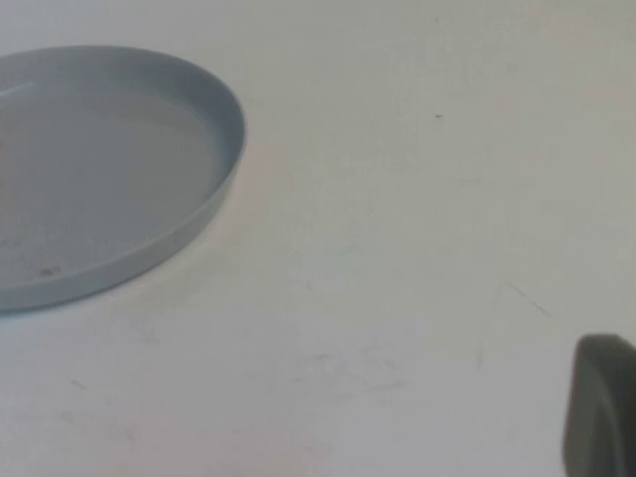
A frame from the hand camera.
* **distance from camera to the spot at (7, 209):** 38 centimetres.
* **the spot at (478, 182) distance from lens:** 39 centimetres.
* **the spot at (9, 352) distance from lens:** 32 centimetres.
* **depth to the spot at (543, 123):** 42 centimetres.
